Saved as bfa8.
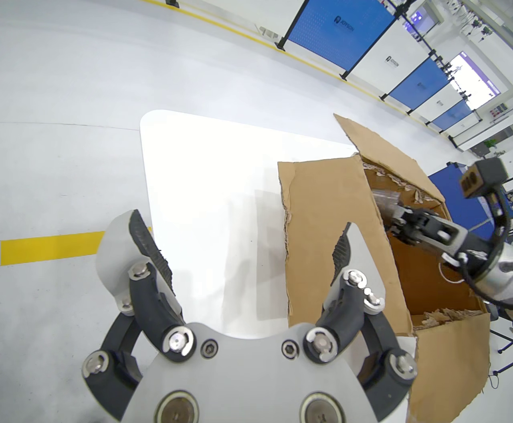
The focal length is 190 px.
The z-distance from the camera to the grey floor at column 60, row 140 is 0.88 metres.
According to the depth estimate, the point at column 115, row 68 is 1.19 metres from the camera.
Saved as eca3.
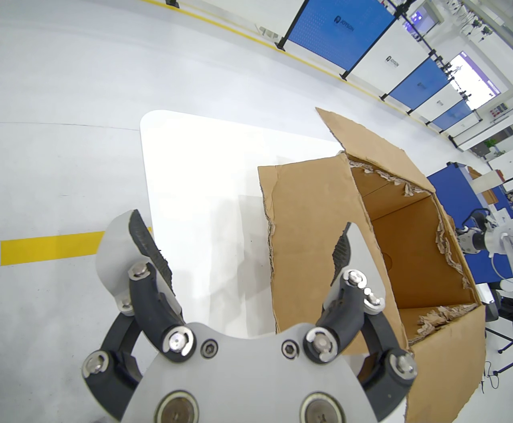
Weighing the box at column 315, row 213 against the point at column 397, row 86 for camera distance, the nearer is the box at column 315, row 213.
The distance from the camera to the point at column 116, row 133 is 1.02 metres.
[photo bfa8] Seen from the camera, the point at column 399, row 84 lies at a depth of 3.48 metres.
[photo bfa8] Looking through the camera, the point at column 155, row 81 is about 1.30 metres away.
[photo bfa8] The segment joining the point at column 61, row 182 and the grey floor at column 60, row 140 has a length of 0.24 metres.
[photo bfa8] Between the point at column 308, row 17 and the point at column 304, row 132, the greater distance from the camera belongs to the point at column 308, row 17.
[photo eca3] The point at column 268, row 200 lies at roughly 0.26 metres from the camera.
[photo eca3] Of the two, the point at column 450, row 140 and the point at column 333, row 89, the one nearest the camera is the point at column 333, row 89.
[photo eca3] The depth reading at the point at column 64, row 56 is 1.06 metres.
